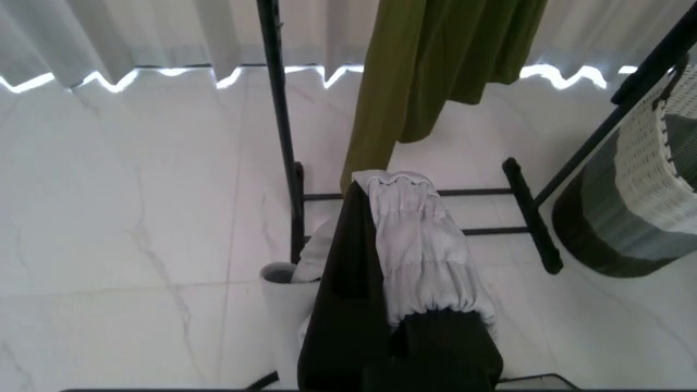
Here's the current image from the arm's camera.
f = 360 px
Measured from the camera, the point at (572, 294) is 95.1 cm away.
The camera is separated from the point at (596, 204) by 85.9 cm.
Of the point at (198, 36) and the point at (256, 376), the lower depth value goes to the point at (256, 376).
